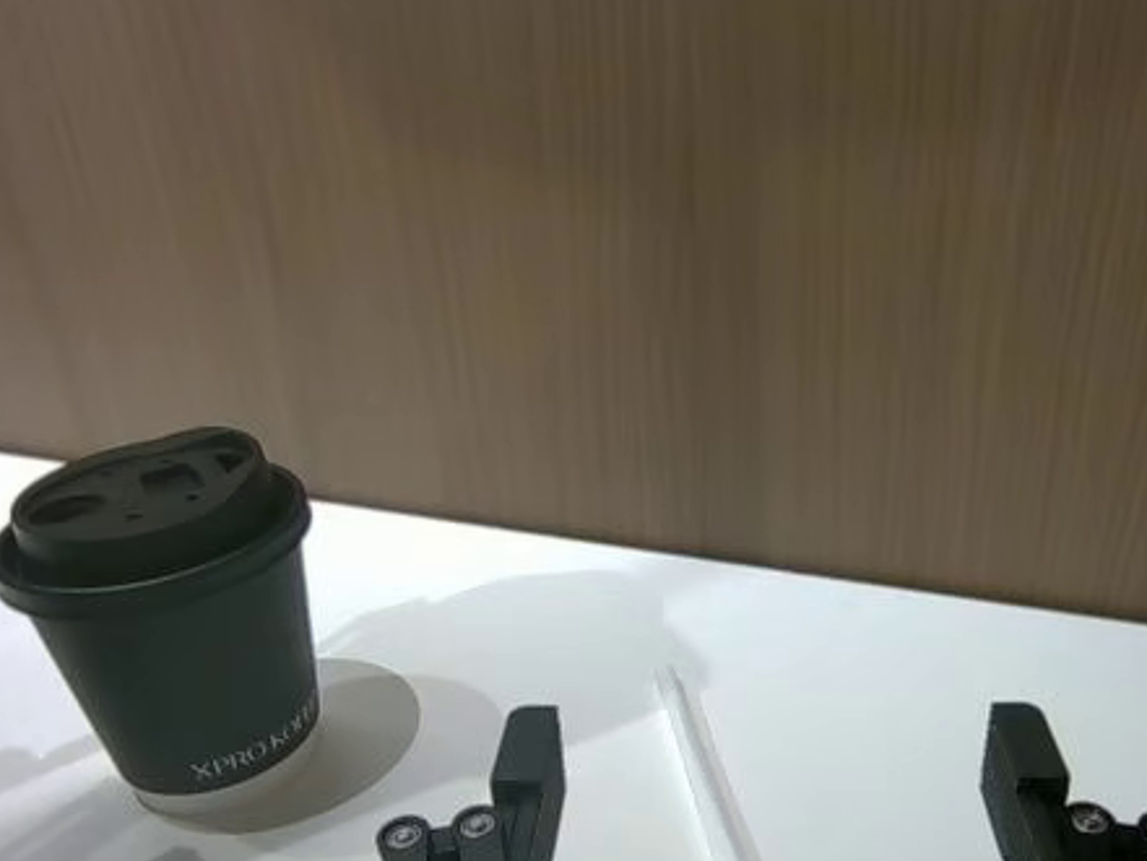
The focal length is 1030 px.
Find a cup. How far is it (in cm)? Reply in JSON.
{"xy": [170, 628], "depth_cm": 28.9}
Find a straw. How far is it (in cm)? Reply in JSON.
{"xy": [698, 773], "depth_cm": 34.5}
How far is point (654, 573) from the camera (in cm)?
46.5
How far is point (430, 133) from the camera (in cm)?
42.4
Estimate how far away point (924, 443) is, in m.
0.416
